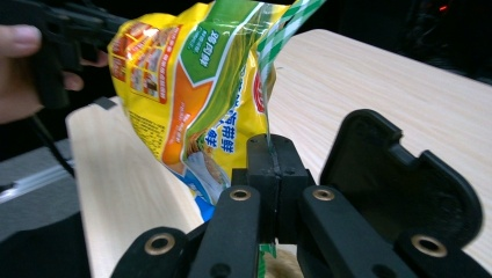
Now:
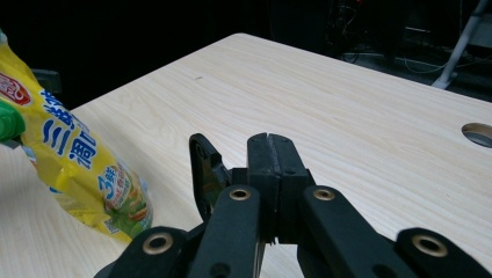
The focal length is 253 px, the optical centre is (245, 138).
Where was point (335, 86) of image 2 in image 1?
[433, 94]
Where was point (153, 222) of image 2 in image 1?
hidden
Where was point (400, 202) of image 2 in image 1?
out of view
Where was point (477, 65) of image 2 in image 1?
out of view
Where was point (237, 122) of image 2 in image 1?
[322, 116]
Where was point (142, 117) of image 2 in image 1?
hidden
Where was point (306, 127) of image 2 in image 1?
hidden
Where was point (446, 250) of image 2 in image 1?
on the gripper
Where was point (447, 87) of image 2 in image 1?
out of view
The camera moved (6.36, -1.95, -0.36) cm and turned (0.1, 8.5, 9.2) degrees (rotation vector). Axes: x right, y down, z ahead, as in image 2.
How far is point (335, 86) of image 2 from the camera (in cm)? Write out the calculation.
Same point in image 1: (433, 94)
Lens distortion: small
With the camera's turn undone = (433, 94) rotated by (-0.1, -8.5, -9.2) degrees = (372, 74)
Disparity in x = 372 - 335 = 37 px
Pixels from centre = 372 - 245 = 127 px
Depth = (focal length * move right - pixels from centre * move ahead) / disparity = (253 * 6.36 - 127 * (-0.36)) / 37 = (1609.08 - (-45.72)) / 37 = 1654.8 / 37 = 44.7 cm
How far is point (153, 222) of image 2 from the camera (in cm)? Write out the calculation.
Same point in image 1: hidden, so can't triangulate
Estimated depth ~ 27.8 cm
